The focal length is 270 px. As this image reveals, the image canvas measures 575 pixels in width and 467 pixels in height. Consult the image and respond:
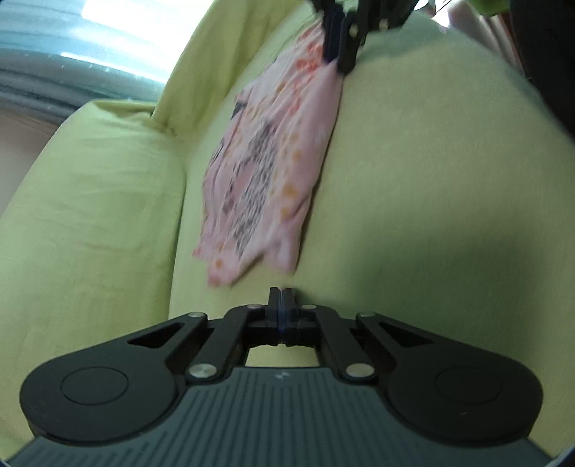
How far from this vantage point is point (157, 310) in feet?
1.329

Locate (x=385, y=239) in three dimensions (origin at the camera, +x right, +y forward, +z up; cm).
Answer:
(5.1, 12.7, -0.1)

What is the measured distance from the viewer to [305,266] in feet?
0.565

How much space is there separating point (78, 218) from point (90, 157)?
177mm

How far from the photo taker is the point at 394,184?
13.0 cm

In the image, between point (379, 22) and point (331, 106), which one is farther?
point (331, 106)

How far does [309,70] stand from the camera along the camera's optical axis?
0.679 feet

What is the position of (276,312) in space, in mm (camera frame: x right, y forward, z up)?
(-3, 111, -32)

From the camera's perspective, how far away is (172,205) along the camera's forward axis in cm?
53.2

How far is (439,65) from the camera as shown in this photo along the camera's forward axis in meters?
0.114

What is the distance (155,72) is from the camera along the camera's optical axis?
0.659m

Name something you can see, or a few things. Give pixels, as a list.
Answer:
- bright curtained window (72, 43)

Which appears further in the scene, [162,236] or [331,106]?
[162,236]

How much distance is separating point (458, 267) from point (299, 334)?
0.070 m

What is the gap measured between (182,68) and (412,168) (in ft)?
2.105

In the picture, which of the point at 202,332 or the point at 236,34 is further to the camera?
the point at 236,34

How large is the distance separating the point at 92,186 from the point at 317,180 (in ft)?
1.636

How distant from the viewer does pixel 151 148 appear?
23.31 inches
